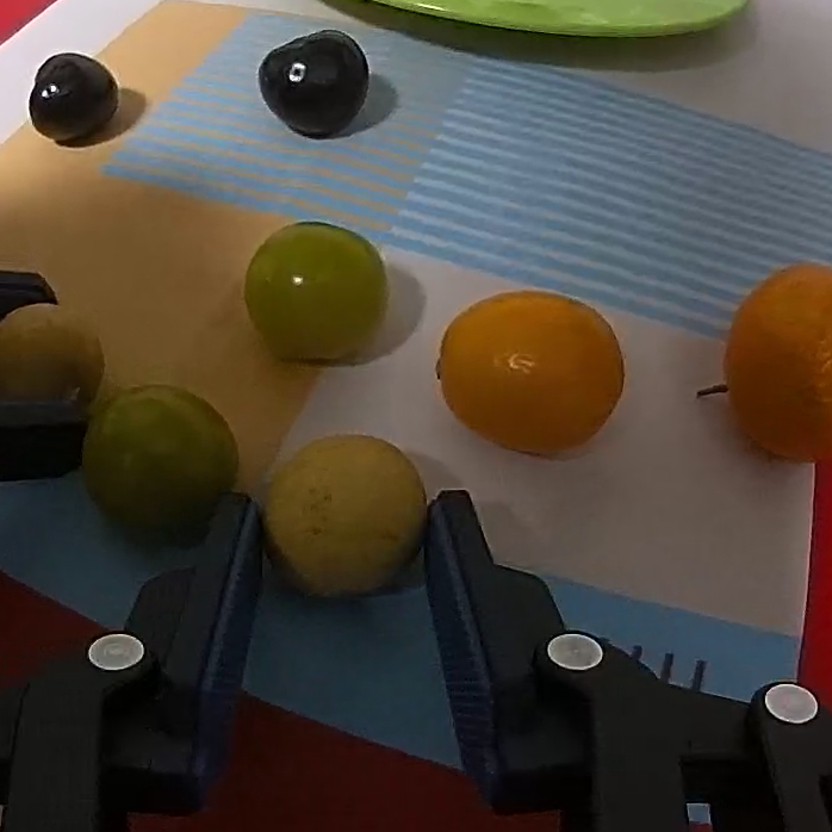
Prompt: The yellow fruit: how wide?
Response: around 2.6 centimetres

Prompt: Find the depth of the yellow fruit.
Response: around 10.9 centimetres

